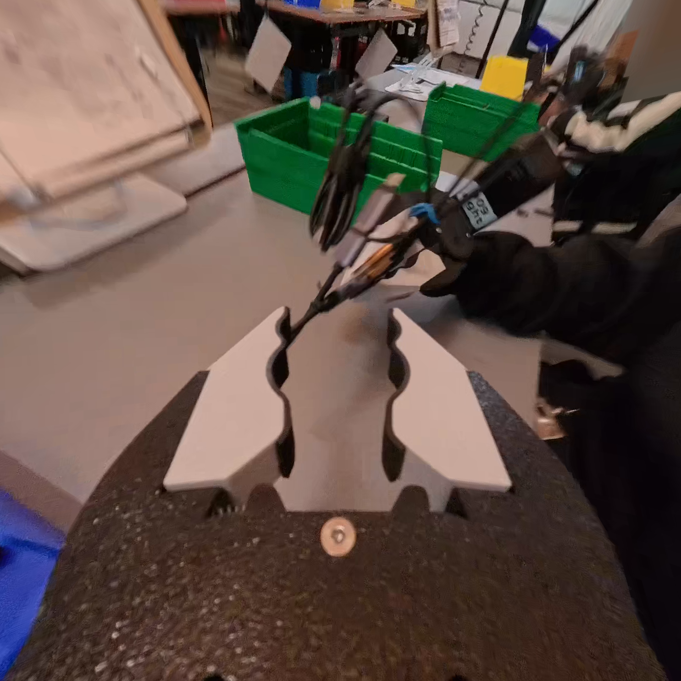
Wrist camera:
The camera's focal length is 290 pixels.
**Calculate the distance from the copper-coloured sleeve at x=379, y=261 to the beige table at x=110, y=331. Measure in centimetres.**
29.8

**How far back from the lens is the beige table at x=110, y=331 in centimetres?**
30.8

**Which is at less depth: the copper-coloured sleeve at x=379, y=261 or the spot at x=350, y=37?**
copper-coloured sleeve at x=379, y=261

